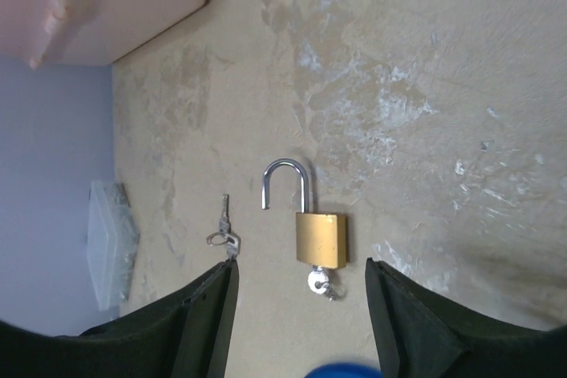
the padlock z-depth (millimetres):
204
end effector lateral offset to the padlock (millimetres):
10 right
